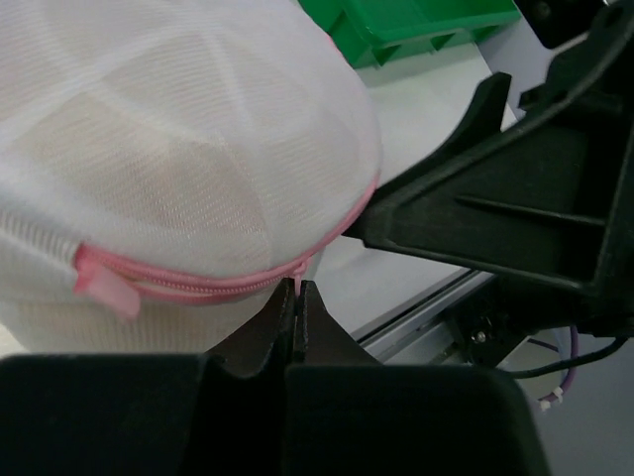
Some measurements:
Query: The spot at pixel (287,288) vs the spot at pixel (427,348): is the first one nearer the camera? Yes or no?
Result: Yes
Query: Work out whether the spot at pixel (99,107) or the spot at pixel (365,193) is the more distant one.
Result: The spot at pixel (365,193)
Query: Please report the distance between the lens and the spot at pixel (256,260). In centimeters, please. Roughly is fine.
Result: 11 centimetres
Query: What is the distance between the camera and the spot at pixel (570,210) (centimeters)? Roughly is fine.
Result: 14 centimetres
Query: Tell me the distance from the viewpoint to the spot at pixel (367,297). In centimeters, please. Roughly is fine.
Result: 33 centimetres
